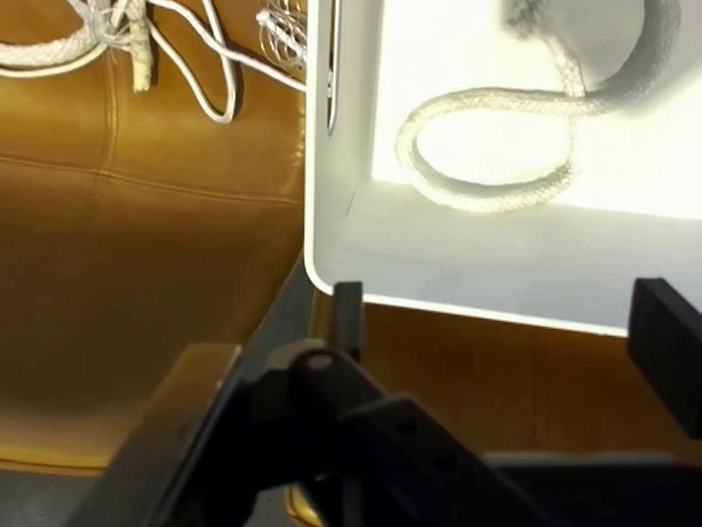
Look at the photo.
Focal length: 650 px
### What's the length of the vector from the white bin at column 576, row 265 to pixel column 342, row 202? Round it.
18 centimetres

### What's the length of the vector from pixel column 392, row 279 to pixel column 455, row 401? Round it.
11 centimetres

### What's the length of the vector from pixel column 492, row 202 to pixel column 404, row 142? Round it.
9 centimetres

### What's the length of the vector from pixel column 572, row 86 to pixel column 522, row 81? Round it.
4 centimetres

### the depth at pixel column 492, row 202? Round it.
52 centimetres

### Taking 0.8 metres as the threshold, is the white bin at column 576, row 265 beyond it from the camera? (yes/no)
No

